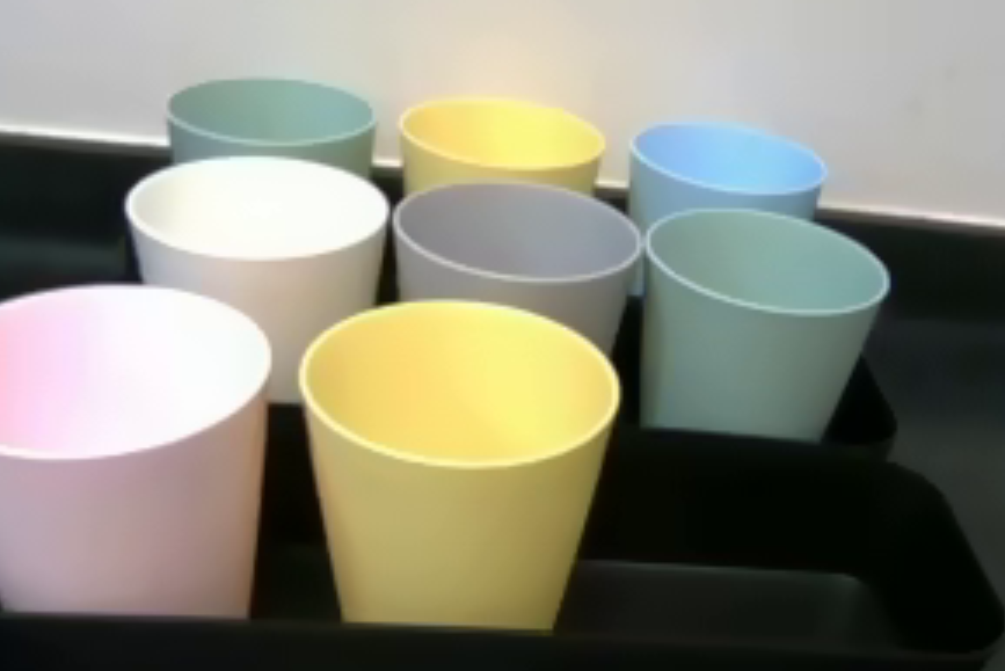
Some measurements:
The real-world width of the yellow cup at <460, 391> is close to 2.6 inches.
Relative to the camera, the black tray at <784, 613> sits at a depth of 14.0 inches.
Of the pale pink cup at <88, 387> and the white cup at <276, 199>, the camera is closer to the pale pink cup.
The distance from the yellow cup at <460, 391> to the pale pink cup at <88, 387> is 3.8 inches.
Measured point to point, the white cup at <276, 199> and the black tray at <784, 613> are 8.5 inches apart.
